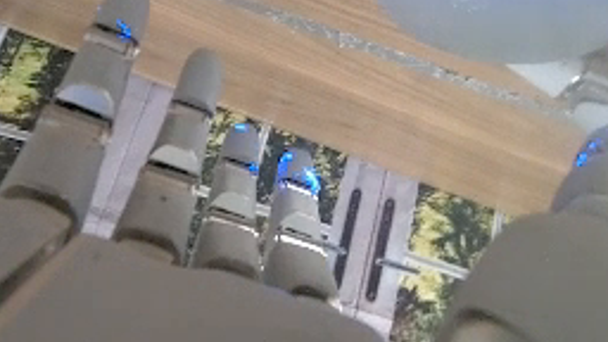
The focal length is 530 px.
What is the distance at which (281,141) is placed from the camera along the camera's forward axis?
0.685 metres

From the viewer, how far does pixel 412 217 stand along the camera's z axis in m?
0.669

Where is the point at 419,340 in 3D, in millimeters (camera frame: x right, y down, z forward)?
(135, 182, 627)

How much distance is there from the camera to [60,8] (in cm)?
57.8

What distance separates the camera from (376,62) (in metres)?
0.476

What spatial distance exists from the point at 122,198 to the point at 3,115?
0.613 ft

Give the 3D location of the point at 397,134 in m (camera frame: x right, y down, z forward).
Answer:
(0.104, -0.038, 0.584)

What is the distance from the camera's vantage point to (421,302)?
0.639 metres

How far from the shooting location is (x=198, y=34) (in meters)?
0.533

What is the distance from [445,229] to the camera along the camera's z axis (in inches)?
26.29

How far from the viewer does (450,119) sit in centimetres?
52.0

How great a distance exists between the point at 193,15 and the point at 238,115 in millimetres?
192

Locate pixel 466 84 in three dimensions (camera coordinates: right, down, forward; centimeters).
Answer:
(14.3, -7.1, 46.0)

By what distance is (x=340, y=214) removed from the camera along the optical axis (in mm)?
663
